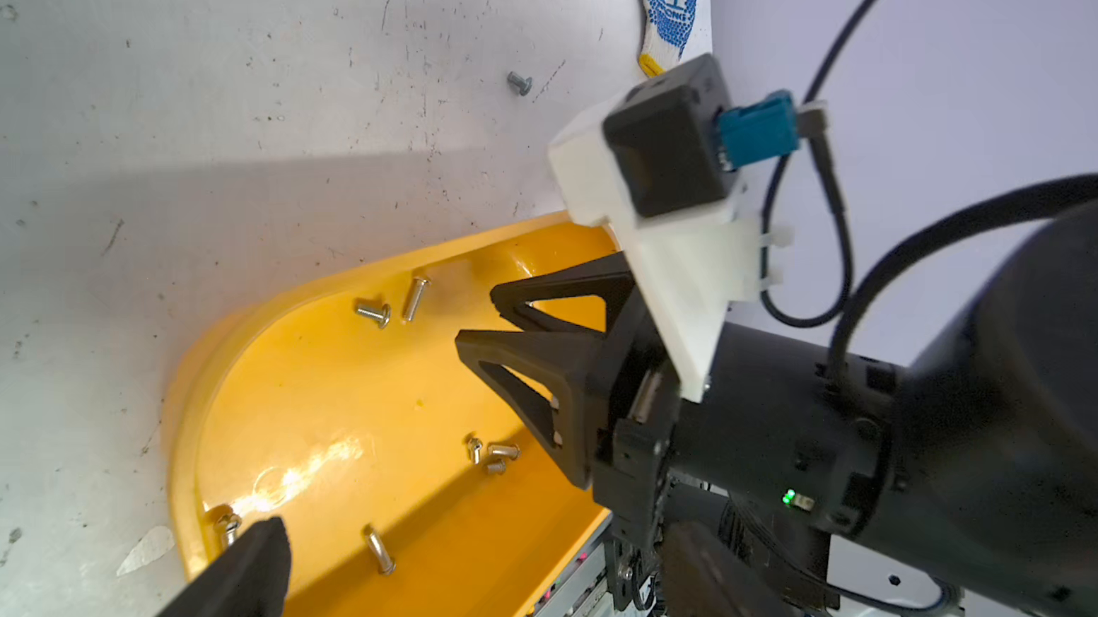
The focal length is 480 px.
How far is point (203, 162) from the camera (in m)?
0.18
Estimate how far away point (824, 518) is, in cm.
16.0
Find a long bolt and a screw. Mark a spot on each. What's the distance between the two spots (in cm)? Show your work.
Long bolt: pixel (370, 534), depth ≈ 23.2 cm
Screw: pixel (365, 310), depth ≈ 22.8 cm
Gap in the image plane ≈ 10.2 cm
Depth gap = 23.2 - 22.8 = 0.4 cm
Total distance = √(gap in the image plane² + depth gap²) = √(10.2² + 0.4²) = 10.2 cm
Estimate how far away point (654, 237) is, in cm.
14.7
